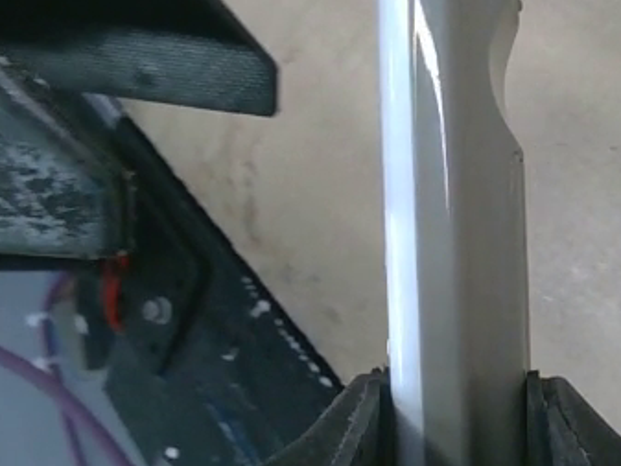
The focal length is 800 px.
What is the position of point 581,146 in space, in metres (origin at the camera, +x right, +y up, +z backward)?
(0.085, 0.027, -0.241)

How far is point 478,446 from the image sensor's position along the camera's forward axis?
12.6cm

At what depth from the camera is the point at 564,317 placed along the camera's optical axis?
245 mm

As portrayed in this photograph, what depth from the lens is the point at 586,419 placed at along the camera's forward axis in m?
0.108

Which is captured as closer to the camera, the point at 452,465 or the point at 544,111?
the point at 452,465

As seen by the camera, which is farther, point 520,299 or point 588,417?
point 520,299

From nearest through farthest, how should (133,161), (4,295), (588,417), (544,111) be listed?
(588,417), (544,111), (133,161), (4,295)

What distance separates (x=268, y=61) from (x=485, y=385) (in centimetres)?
9.4

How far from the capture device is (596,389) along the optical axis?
0.773 ft

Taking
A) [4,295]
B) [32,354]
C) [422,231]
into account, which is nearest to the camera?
[422,231]

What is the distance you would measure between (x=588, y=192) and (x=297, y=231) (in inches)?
5.78

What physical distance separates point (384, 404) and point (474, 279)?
0.081 ft

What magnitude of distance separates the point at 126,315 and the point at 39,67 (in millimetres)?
266

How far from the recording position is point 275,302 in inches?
14.48

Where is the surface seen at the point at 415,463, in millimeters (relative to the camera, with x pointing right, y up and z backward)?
(17, -37, -126)

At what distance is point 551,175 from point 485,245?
0.428 ft

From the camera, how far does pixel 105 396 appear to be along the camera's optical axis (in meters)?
0.477

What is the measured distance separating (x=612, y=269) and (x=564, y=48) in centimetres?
7.3

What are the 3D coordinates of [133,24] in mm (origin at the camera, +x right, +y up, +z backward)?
(-38, 47, -190)

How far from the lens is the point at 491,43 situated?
13.4cm

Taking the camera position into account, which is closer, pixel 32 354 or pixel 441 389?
pixel 441 389

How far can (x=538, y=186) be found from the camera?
0.833ft

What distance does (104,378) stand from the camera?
0.476m
